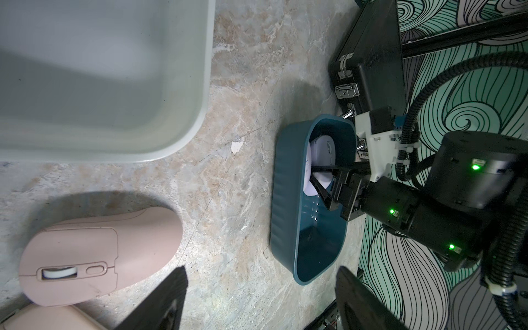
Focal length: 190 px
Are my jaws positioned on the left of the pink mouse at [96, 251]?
no

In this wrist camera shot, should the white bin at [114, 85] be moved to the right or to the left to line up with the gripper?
right

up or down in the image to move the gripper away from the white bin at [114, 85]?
down

